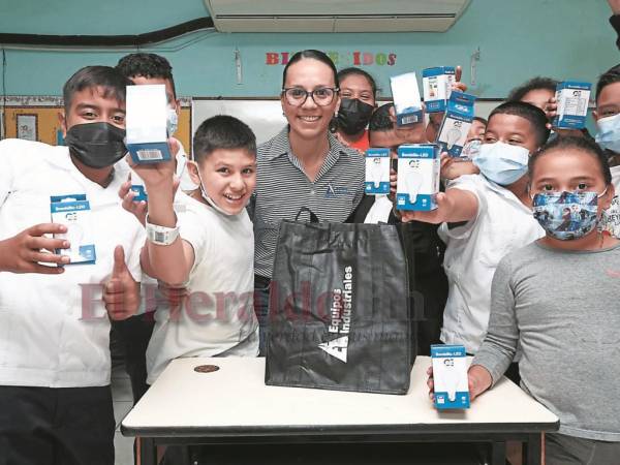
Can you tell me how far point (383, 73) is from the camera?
14.6 ft

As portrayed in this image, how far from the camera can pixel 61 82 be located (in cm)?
446

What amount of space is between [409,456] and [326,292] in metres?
0.46

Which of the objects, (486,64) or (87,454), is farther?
(486,64)

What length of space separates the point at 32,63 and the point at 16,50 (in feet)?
0.52

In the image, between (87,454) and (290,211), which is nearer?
(87,454)

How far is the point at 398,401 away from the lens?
132 cm

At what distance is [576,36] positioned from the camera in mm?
4422

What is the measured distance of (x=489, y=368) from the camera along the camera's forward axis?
1.43 m

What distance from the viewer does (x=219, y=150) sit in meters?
1.74

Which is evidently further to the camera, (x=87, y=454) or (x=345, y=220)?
(x=345, y=220)

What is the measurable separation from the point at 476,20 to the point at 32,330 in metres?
4.07

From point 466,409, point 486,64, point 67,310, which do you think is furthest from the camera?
point 486,64

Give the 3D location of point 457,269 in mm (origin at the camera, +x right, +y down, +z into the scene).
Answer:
(474, 118, 1802)

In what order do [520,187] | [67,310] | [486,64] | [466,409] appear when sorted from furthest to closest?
[486,64]
[520,187]
[67,310]
[466,409]

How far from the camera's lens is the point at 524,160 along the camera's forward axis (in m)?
1.81

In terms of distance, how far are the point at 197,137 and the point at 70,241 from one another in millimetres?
660

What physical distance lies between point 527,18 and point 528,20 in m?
0.02

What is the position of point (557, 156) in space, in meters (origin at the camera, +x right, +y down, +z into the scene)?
(0.66, -0.20, 1.49)

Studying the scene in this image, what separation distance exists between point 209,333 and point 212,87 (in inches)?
125

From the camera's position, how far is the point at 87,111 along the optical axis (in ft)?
5.20

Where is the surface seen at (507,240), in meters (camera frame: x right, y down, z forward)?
(0.61, 0.02, 1.72)

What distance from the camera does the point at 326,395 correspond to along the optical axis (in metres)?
1.36
